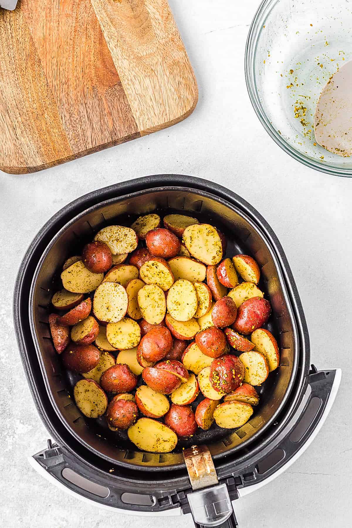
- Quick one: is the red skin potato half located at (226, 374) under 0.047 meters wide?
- yes
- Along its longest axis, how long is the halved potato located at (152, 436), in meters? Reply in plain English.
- Around 0.044 meters, longest side.
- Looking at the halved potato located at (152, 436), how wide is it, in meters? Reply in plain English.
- About 0.027 meters across.
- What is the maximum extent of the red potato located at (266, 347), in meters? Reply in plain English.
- 0.038 meters, roughly.
